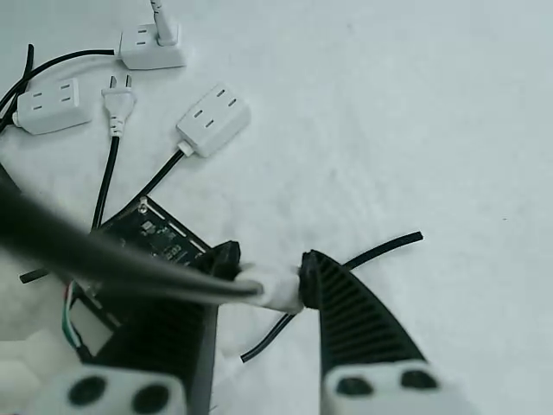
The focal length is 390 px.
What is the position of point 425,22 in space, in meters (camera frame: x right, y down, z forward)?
(0.118, -0.138, 0.302)

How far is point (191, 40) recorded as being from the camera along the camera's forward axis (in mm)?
320

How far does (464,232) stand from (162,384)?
21.8 cm

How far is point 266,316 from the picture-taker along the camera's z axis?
9.39 inches

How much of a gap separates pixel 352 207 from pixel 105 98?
19.7cm

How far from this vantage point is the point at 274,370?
227mm

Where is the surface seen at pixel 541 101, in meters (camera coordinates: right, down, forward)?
(0.183, -0.069, 0.267)

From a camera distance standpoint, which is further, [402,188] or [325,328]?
[402,188]

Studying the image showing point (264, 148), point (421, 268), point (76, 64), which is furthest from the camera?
point (76, 64)

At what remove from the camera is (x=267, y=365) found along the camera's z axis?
22.8 cm

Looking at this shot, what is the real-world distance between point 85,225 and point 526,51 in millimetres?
336

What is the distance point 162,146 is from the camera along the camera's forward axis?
11.30 inches

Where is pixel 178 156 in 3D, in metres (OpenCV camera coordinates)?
(-0.065, -0.032, 0.275)

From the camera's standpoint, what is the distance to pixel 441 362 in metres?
0.219

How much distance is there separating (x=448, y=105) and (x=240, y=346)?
0.212 m

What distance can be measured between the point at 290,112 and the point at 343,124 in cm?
3.9

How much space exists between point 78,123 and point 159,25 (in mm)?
95

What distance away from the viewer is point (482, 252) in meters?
0.237

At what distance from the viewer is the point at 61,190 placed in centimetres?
28.2

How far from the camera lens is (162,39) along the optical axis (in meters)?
0.283

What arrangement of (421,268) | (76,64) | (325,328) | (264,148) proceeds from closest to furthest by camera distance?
(325,328) < (421,268) < (264,148) < (76,64)

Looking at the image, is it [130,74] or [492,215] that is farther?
[130,74]

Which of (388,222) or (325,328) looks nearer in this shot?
(325,328)
